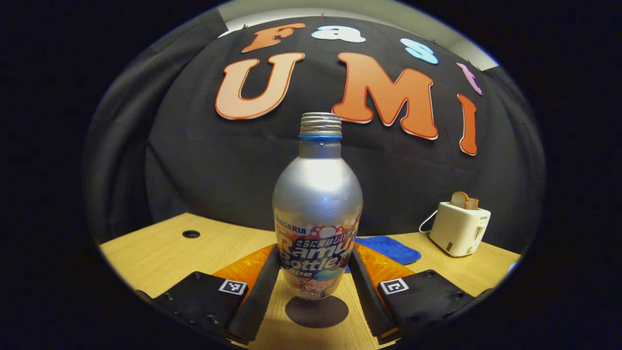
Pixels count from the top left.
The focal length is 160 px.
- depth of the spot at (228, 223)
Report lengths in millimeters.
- From where the picture was taken, the spot at (228, 223) is about 414 mm away.
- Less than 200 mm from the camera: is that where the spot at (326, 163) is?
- yes
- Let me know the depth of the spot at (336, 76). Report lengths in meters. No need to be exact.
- The z-distance from the camera to the spot at (336, 76) is 0.34 m.
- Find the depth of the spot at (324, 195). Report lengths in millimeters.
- Seen from the camera, the spot at (324, 195) lies at a depth of 86 mm.
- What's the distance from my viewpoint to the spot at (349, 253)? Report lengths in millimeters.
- In camera coordinates, the spot at (349, 253) has a depth of 113 mm.
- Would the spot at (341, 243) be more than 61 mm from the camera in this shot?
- yes
